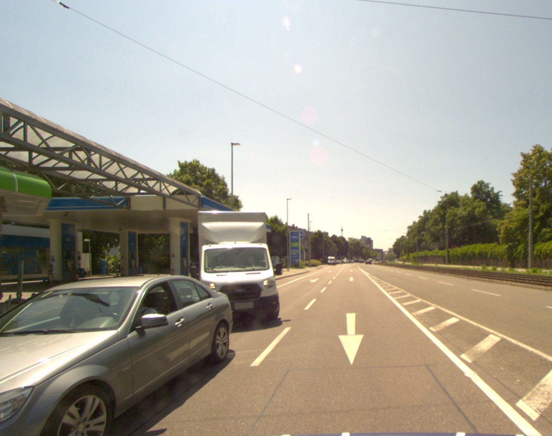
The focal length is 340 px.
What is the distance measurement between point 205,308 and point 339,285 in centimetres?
1698

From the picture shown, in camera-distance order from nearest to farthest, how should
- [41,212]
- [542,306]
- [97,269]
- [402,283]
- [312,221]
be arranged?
1. [542,306]
2. [41,212]
3. [402,283]
4. [97,269]
5. [312,221]

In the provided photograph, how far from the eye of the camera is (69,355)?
3.33 meters

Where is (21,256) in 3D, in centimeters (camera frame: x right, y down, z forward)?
(-2023, 350, 3292)

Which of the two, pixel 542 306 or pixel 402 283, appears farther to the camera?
pixel 402 283

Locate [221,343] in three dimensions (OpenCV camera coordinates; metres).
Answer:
(-0.82, 2.01, 5.50)

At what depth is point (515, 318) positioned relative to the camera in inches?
299

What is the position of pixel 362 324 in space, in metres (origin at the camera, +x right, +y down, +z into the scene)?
(2.23, 2.72, 8.25)

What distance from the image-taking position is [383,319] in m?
8.59

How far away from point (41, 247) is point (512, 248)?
49725 millimetres

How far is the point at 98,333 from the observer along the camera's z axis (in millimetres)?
4645

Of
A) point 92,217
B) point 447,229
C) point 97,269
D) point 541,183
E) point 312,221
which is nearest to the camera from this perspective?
point 92,217

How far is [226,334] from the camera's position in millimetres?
5691

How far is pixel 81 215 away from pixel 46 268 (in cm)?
1259

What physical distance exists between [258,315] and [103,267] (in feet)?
127

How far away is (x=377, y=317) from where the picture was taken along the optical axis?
9034mm

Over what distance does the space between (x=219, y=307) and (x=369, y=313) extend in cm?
550

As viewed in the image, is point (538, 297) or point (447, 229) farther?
point (447, 229)

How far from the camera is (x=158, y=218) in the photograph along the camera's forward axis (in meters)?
27.3

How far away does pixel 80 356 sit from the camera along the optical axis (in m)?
3.22

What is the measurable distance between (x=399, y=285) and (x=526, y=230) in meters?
27.3

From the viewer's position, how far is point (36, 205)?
11.9 m
